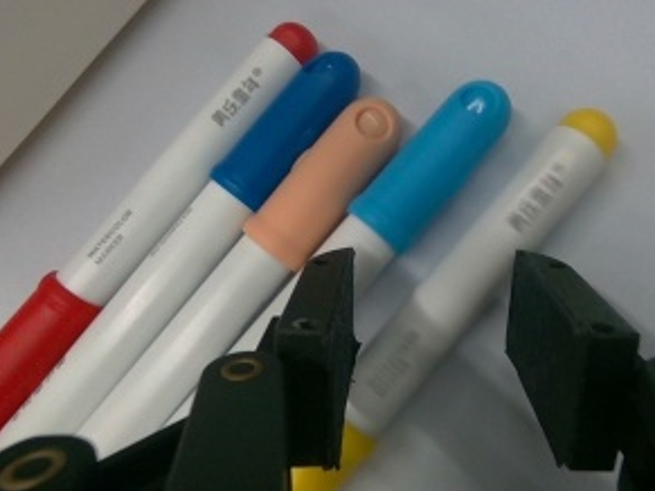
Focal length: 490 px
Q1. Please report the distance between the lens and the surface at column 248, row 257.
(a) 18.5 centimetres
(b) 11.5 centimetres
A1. b

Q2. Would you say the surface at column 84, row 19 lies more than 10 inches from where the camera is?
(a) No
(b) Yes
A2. a

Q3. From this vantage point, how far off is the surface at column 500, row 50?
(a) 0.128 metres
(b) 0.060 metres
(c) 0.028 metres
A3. a

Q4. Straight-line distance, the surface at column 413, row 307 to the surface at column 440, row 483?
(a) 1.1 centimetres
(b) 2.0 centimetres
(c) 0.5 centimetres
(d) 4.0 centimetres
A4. d

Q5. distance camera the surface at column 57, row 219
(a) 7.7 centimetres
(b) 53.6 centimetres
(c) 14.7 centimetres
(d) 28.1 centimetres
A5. c

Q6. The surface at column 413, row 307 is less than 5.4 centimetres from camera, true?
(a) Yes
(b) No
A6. b

